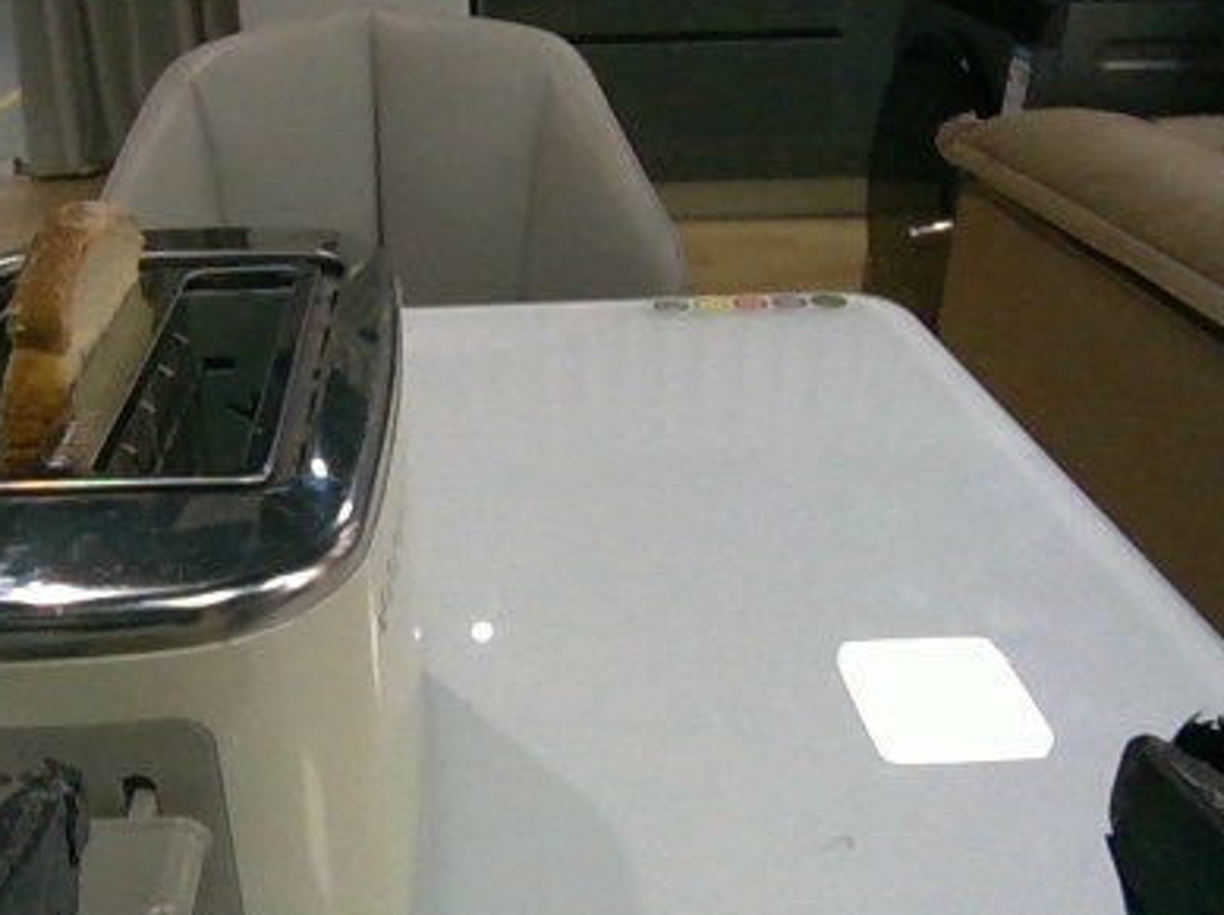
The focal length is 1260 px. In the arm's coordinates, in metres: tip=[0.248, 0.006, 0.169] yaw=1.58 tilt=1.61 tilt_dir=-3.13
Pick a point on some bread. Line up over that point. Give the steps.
Bread: at (70, 331)
Where the gripper would land: below the picture
Gap right in the picture ≈ -0.112 m
Gap up in the picture ≈ 0.239 m
Picture right, in the arm's axes = (cos(yaw), sin(yaw)) = (cos(1.58), sin(1.58)) = (-0.009, 1.000)
Picture up, in the arm's axes = (-sin(yaw), cos(yaw)) = (-1.000, -0.009)
Move = gap right × picture right + gap up × picture up = -0.112 × (-0.009, 1.000) + 0.239 × (-1.000, -0.009) = (-0.238, -0.114) m
Target = tip + move = (0.248, 0.006) + (-0.238, -0.114) = (0.010, -0.108) m
Length of the move = √((-0.238)² + (-0.114)²) = 0.264 m
Lined up before the move (within 0.02 m)? 0.264 ≥ 0.02, so no
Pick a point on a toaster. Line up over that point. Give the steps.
Toaster: at (67, 677)
Where the gripper would land: below the picture
Gap right in the picture ≈ -0.089 m
Gap up in the picture ≈ 0.129 m
Picture right, in the arm's axes = (cos(yaw), sin(yaw)) = (cos(1.58), sin(1.58)) = (-0.009, 1.000)
Picture up, in the arm's axes = (-sin(yaw), cos(yaw)) = (-1.000, -0.009)
Move = gap right × picture right + gap up × picture up = -0.089 × (-0.009, 1.000) + 0.129 × (-1.000, -0.009) = (-0.128, -0.090) m
Target = tip + move = (0.248, 0.006) + (-0.128, -0.090) = (0.120, -0.084) m
Length of the move = √((-0.128)² + (-0.090)²) = 0.156 m
Lined up before the move (within 0.02 m)? 0.156 ≥ 0.02, so no
